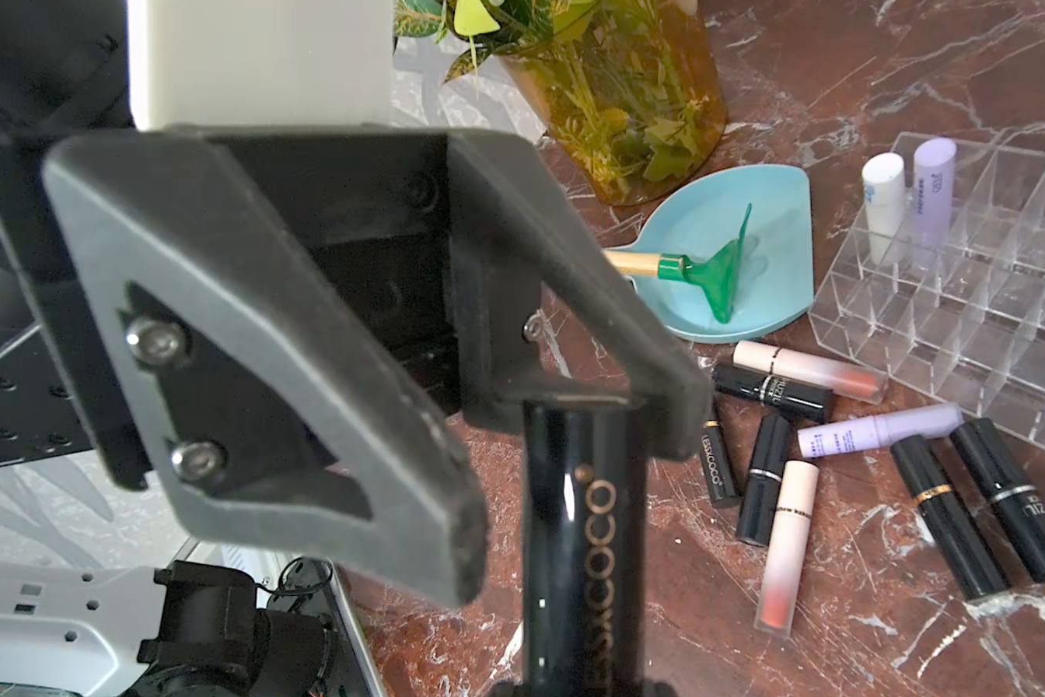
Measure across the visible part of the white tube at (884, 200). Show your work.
True size ≈ 5.4 cm
Opposite edges: (882, 153), (887, 253)
Size in the image = sqrt((887 - 882)^2 + (253 - 153)^2) = 100 px
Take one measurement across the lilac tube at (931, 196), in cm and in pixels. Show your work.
True size ≈ 6.9 cm
Opposite edges: (927, 267), (936, 137)
Size in the image = sqrt((936 - 927)^2 + (267 - 137)^2) = 130 px
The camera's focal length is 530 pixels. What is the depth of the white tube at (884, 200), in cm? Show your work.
Distance = focal length * true size / size in the image = 530 * 5.4 / 100 = 28.6 cm
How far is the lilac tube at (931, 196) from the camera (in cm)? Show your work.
Distance = focal length * true size / size in the image = 530 * 6.9 / 130 = 28.1 cm
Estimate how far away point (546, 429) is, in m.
0.08
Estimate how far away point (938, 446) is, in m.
0.29
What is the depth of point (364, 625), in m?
0.46
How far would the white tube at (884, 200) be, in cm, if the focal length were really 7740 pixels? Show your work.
Distance = focal length * true size / size in the image = 7740 * 5.4 / 100 = 418.0 cm
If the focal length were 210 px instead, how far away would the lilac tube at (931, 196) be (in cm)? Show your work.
Distance = focal length * true size / size in the image = 210 * 6.9 / 130 = 11.1 cm
